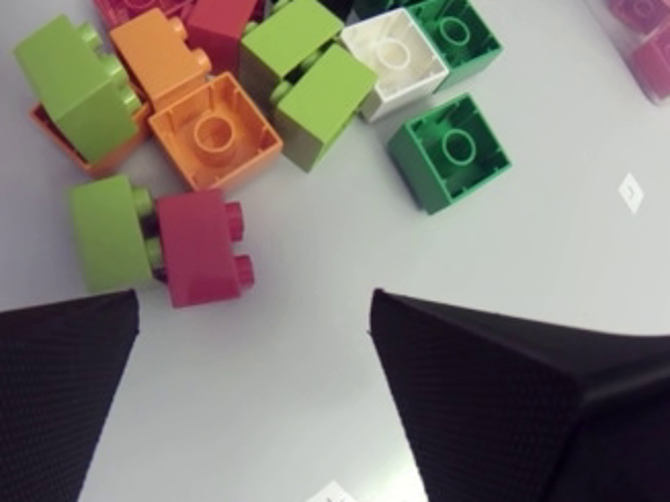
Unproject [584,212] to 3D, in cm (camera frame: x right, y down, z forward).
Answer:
(11.6, -1.4, 19.2)

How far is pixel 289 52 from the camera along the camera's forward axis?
138 mm

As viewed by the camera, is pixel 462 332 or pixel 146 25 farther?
pixel 146 25

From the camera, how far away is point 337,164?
0.554 ft

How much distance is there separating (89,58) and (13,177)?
7.3cm

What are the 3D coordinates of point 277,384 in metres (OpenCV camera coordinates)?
(-0.018, 0.046, 0.154)

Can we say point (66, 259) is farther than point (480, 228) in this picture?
No

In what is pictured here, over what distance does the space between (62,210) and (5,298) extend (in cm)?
4.0

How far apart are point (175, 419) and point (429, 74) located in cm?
15.0

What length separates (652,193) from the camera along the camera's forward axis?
0.21 metres

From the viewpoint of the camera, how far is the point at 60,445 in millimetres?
70

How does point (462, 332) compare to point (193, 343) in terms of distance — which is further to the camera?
point (193, 343)

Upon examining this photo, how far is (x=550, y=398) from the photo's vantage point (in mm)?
54

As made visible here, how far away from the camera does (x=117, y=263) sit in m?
0.12

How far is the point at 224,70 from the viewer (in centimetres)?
15.5

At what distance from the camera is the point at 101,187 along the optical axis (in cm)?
12.0

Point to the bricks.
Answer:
(236, 80)

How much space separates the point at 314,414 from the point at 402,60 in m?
0.13
